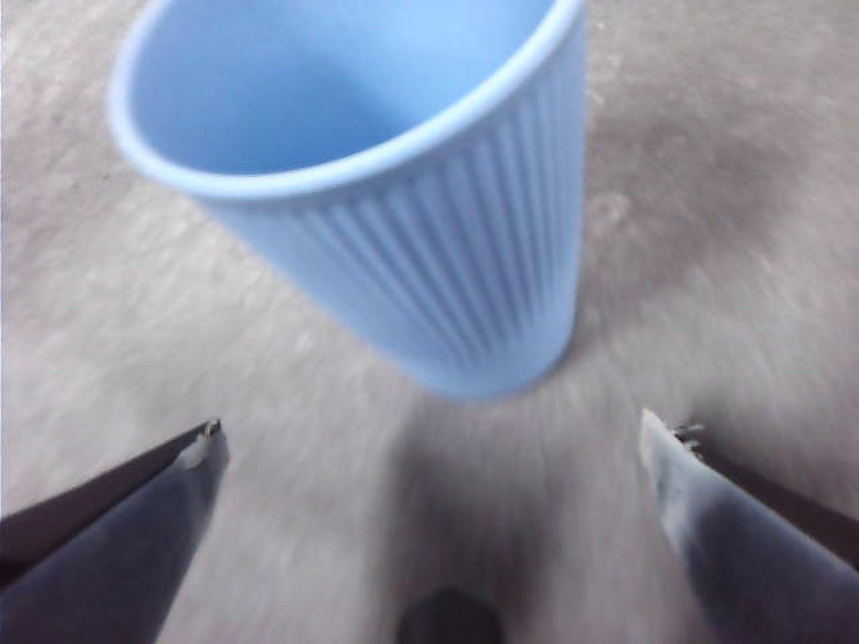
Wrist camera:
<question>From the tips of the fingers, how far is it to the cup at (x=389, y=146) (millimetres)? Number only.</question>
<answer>74</answer>
